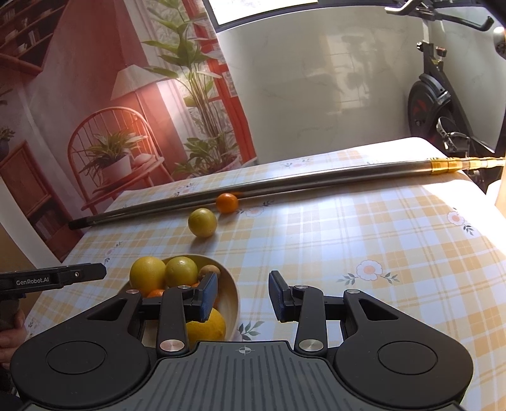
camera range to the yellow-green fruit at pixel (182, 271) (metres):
0.27
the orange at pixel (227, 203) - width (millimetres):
40
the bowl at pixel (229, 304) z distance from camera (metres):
0.25
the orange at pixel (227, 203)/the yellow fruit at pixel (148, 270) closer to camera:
yellow fruit
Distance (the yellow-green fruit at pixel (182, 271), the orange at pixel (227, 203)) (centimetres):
17
